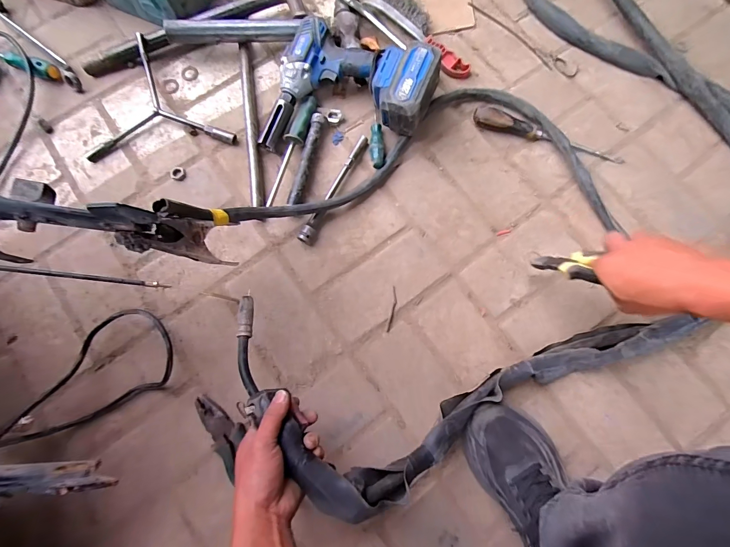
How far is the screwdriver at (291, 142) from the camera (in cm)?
55.2
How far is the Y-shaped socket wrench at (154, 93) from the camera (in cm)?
56.1
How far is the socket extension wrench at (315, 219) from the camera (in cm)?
54.7
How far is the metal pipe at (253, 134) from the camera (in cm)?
56.8
